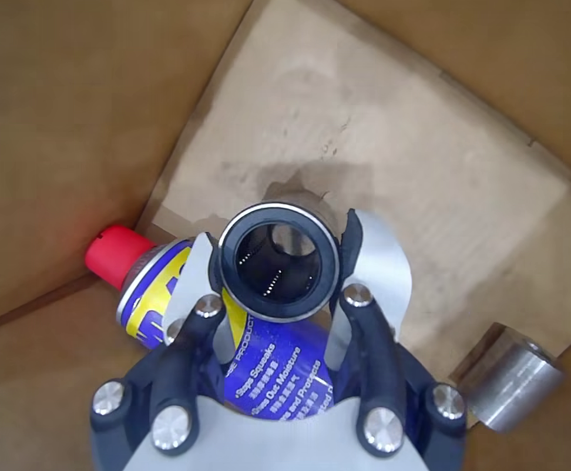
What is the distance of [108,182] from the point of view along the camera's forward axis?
0.141 m

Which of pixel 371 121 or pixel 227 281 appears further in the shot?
pixel 371 121

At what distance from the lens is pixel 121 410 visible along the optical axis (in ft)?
0.220

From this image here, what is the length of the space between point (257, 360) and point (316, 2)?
0.622ft

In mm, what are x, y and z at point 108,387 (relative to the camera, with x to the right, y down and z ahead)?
(-46, 39, 71)

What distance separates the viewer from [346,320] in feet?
0.279

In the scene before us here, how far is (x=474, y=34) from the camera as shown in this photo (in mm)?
103

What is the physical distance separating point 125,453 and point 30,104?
0.104m

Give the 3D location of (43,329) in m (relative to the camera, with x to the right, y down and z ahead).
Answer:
(-0.123, 0.048, 0.137)

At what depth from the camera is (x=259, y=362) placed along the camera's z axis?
0.137 m

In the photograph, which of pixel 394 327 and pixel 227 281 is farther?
pixel 227 281

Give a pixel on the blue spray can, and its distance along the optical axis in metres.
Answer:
[276, 383], 0.137 metres

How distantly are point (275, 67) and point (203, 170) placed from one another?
75 mm

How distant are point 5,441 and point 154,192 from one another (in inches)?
5.54

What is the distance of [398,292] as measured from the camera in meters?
0.093

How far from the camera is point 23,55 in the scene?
0.074m

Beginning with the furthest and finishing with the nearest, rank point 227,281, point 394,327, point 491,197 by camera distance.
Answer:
point 491,197 → point 227,281 → point 394,327

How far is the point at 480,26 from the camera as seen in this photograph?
98mm
